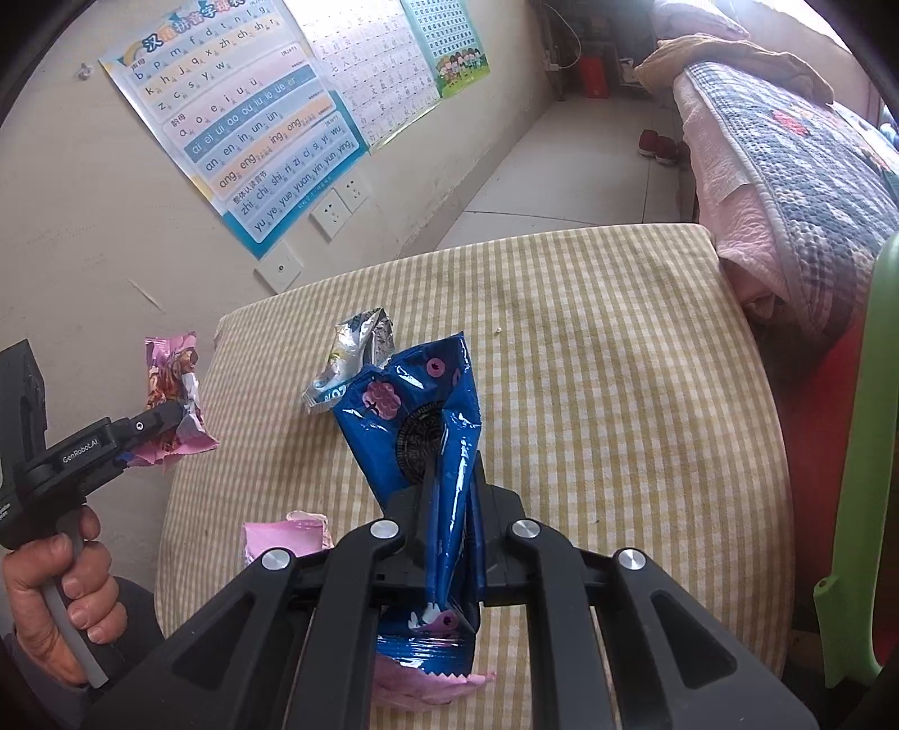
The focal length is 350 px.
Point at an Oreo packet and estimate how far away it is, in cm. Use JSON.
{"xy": [421, 426], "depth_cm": 12.5}
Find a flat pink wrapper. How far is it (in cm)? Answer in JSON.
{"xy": [284, 539], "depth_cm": 13.0}
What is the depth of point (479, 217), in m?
1.06
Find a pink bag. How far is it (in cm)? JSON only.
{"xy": [167, 377], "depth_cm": 19.0}
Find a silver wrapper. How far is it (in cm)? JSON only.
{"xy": [354, 354], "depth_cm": 23.1}
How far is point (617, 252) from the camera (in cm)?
24.0
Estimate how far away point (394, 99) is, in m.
0.69
